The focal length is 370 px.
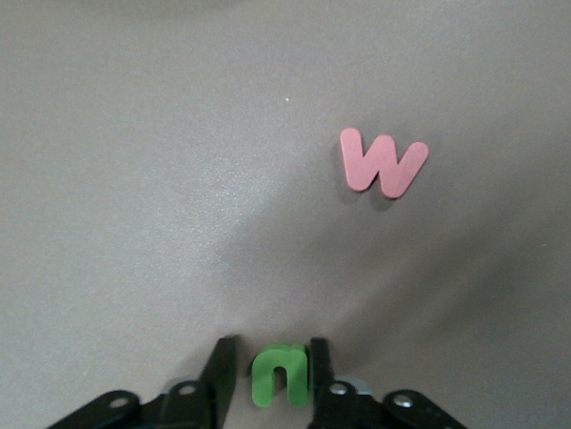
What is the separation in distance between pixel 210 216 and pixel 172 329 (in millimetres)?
52

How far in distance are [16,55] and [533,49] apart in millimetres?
222

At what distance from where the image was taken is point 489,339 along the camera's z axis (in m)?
0.15

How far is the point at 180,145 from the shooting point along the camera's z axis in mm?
160

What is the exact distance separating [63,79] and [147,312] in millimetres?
109

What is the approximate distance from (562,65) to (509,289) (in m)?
0.10

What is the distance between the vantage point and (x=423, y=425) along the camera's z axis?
9.6 cm

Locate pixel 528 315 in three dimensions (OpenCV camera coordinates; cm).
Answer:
(10.1, 4.2, 15.0)

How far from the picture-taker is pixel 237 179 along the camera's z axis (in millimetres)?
158

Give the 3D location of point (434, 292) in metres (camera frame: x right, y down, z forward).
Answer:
(0.063, 0.033, 0.153)

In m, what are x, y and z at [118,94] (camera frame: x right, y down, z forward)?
(-0.073, -0.052, 0.162)

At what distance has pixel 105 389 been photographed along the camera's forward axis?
162mm

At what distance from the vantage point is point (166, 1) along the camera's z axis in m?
0.16

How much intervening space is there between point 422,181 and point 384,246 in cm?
3.1

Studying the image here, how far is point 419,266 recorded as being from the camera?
15.3 cm

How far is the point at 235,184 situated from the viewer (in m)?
0.16

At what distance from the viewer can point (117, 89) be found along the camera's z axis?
0.16m

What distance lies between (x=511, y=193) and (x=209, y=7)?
150 millimetres
